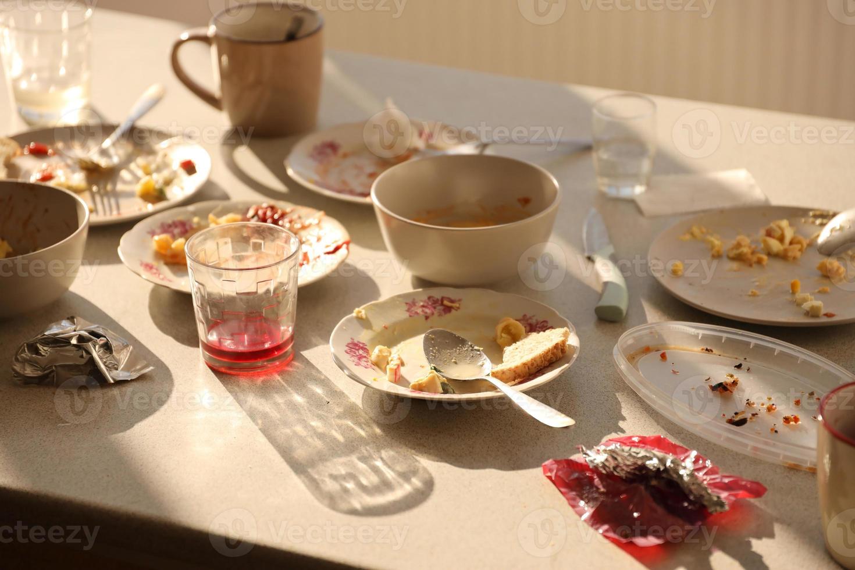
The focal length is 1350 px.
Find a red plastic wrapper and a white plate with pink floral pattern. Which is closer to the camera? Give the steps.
Red plastic wrapper: pixel (647, 491), depth ≈ 80.6 cm
White plate with pink floral pattern: pixel (445, 314), depth ≈ 98.0 cm
Depths: 80.6 < 98.0
Answer: red plastic wrapper
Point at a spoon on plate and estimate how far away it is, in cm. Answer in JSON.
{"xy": [478, 367], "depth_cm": 90.8}
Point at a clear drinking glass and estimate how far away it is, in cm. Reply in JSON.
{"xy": [245, 296], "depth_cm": 92.7}
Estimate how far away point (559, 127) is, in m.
1.338
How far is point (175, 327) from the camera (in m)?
0.993
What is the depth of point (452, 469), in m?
0.850
